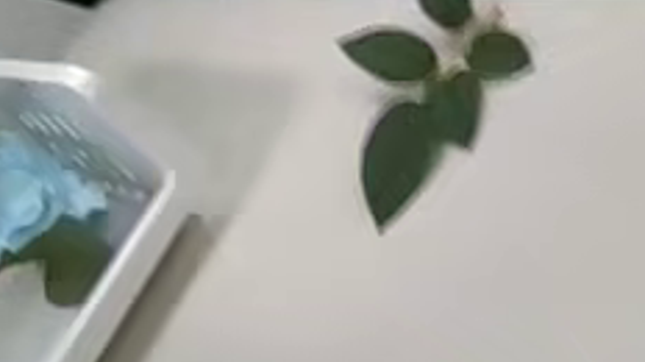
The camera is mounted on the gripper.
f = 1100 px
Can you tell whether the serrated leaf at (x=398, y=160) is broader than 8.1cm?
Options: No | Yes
No
